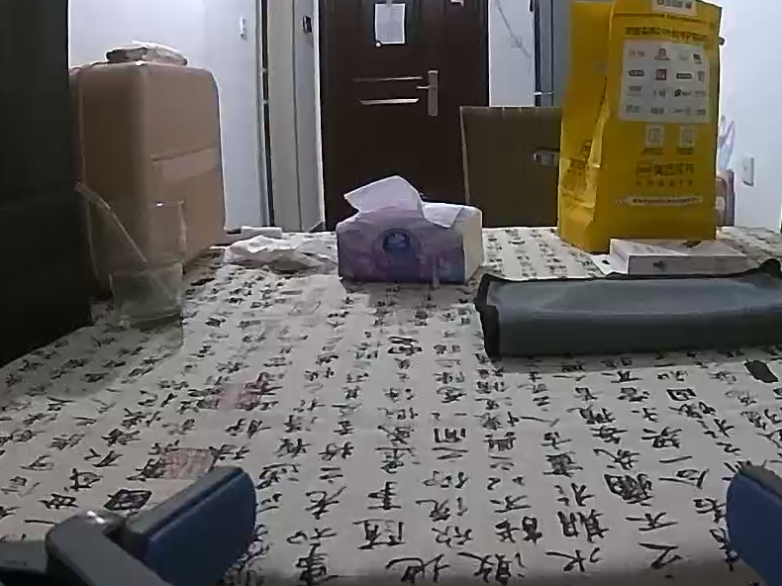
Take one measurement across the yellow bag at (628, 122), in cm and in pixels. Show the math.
Real size ≈ 19.5 cm
Endpoints: (562, 121), (717, 124)
Size in pixels = √((717 − 562)² + (124 − 121)²) = 155 px
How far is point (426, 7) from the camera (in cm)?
487.8
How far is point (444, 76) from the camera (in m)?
4.974
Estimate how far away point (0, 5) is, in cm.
45.4
